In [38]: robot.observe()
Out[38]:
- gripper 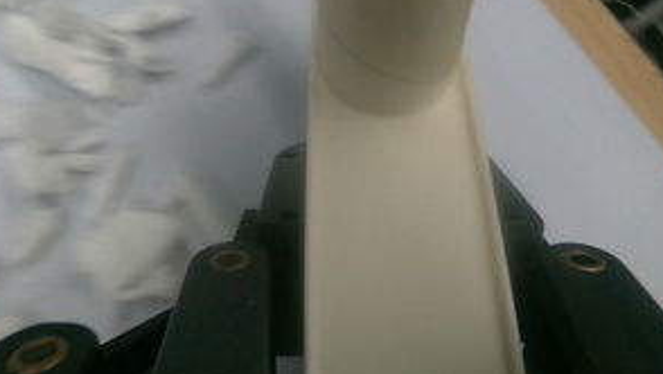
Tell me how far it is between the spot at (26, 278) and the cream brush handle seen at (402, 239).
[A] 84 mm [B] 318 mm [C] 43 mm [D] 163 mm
[A]
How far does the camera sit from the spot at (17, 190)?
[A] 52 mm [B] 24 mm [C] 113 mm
[C]
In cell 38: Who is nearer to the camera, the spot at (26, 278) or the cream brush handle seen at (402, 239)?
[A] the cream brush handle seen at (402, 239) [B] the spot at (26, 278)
[A]
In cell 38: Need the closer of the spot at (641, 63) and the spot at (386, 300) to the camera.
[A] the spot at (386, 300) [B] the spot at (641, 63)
[A]
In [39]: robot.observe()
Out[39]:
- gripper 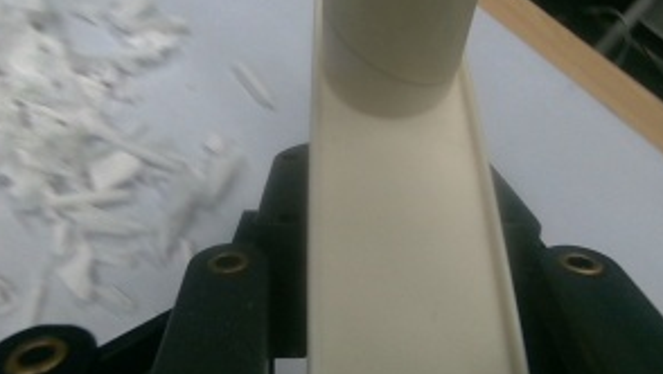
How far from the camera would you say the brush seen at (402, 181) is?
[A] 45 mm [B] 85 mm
[B]
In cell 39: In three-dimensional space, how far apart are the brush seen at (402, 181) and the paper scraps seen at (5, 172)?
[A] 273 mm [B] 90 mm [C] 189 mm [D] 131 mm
[C]
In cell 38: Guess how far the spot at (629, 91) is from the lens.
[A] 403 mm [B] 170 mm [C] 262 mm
[C]
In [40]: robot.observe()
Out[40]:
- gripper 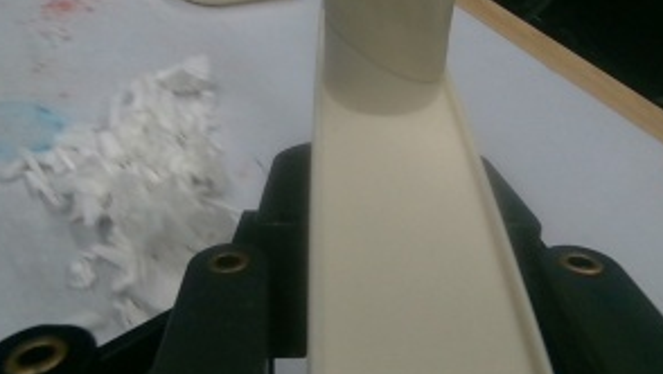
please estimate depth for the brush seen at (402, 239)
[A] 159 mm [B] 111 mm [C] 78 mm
[C]
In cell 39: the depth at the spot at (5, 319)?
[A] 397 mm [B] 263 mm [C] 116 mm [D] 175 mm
[D]
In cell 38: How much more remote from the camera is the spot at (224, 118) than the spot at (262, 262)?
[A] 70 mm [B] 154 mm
[A]
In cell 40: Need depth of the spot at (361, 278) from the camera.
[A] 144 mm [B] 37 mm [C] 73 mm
[C]
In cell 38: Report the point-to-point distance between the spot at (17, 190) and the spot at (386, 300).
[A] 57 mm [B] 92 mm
[B]
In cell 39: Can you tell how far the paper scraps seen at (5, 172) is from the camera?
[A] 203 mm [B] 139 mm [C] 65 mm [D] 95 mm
[A]
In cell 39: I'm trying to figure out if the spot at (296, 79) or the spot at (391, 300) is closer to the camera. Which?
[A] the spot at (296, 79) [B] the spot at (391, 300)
[B]
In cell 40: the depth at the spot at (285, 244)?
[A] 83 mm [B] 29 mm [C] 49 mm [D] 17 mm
[A]
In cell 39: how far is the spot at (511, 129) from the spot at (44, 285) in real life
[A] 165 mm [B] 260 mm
[B]
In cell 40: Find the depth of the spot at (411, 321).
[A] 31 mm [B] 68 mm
[B]
